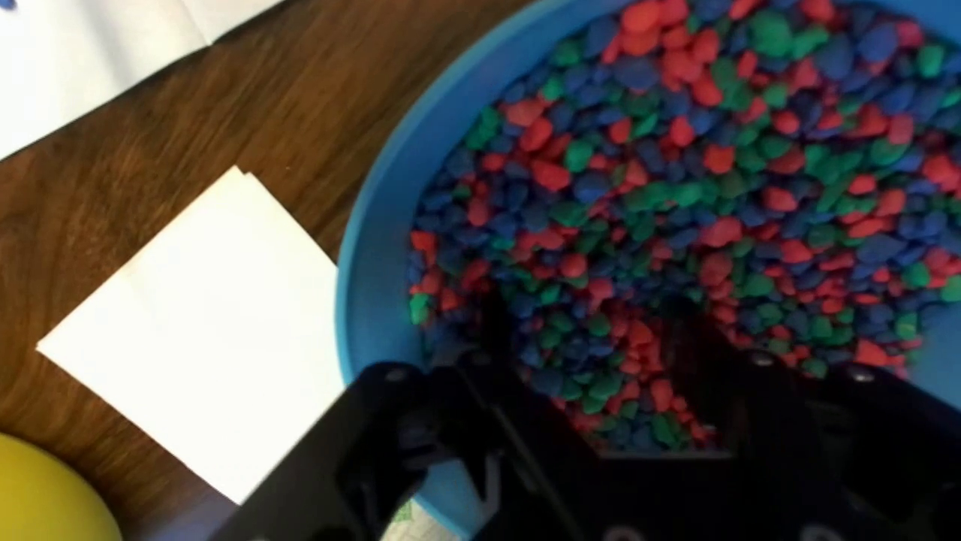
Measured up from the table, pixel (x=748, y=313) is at 1.2 inches.
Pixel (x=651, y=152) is 1.7 inches above the table.
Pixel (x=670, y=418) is 1.4 inches above the table.
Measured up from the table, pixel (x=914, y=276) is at 1.7 inches.
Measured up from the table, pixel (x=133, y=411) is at 0.0 inches.
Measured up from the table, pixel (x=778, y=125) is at 1.8 inches.
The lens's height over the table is 6.9 inches.
